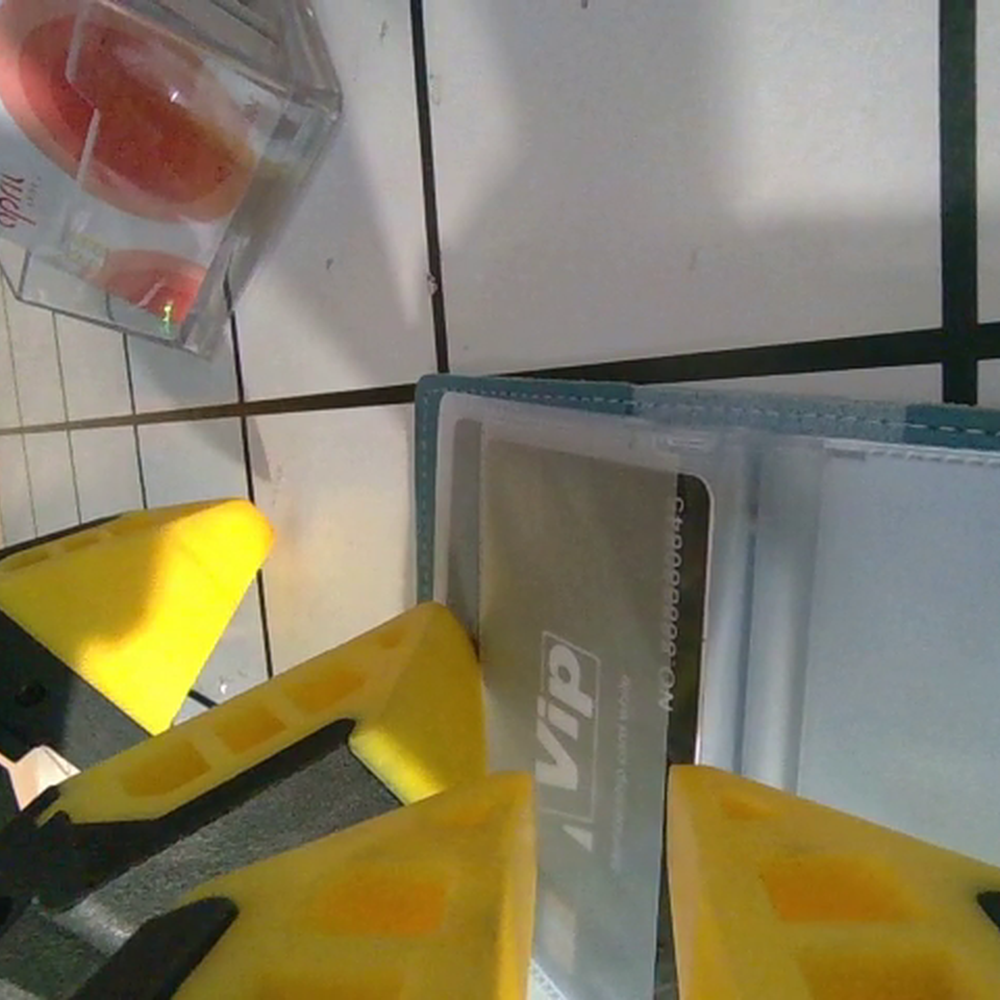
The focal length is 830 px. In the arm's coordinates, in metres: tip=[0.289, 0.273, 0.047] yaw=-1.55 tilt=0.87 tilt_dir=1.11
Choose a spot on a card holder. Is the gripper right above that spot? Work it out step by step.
Card holder: at (998, 626)
Going straight down, the gripper lands at: (720, 756)
Error right in the picture: about 0.031 m
Error up in the picture: about 0.021 m
Picture right, in the arm's axes = (cos(yaw), sin(yaw)) = (cos(-1.55), sin(-1.55)) = (0.021, -1.000)
Picture up, in the arm's axes = (-sin(yaw), cos(yaw)) = (1.000, 0.021)
Move = error right * picture right + error up * picture up = 0.031 * (0.021, -1.000) + 0.021 * (1.000, 0.021) = (0.022, -0.031) m
Target = tip + move = (0.289, 0.273) + (0.022, -0.031) = (0.311, 0.242) m
Distance to move = sqrt(0.022^2 + (-0.031)^2) = 0.038 m
Lined up (within 0.02 m)? 0.038 >= 0.02, so no
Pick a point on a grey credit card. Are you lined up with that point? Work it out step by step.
Grey credit card: at (582, 605)
Going straight down, the gripper lands at: (720, 756)
Error right in the picture: about -0.024 m
Error up in the picture: about 0.017 m
Picture right, in the arm's axes = (cos(yaw), sin(yaw)) = (cos(-1.55), sin(-1.55)) = (0.021, -1.000)
Picture up, in the arm's axes = (-sin(yaw), cos(yaw)) = (1.000, 0.021)
Move = error right * picture right + error up * picture up = -0.024 * (0.021, -1.000) + 0.017 * (1.000, 0.021) = (0.016, 0.024) m
Target = tip + move = (0.289, 0.273) + (0.016, 0.024) = (0.305, 0.297) m
Distance to move = sqrt(0.016^2 + 0.024^2) = 0.029 m
Lined up (within 0.02 m)? 0.029 >= 0.02, so no
